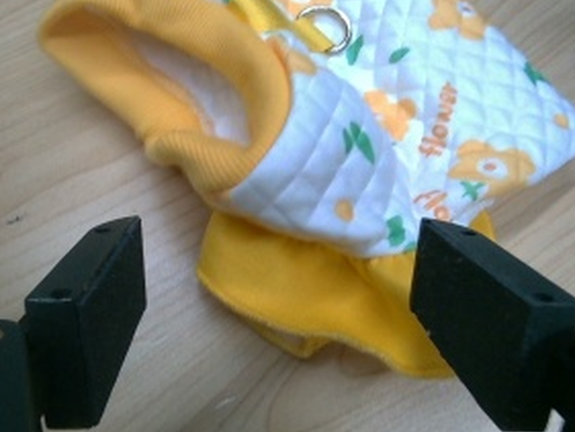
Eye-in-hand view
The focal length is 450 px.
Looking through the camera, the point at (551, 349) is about 7.0 cm away.
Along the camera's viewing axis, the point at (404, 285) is 12.5 cm out.
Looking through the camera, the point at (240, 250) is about 13.3 cm away.
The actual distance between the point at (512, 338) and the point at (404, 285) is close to 5.3 cm.
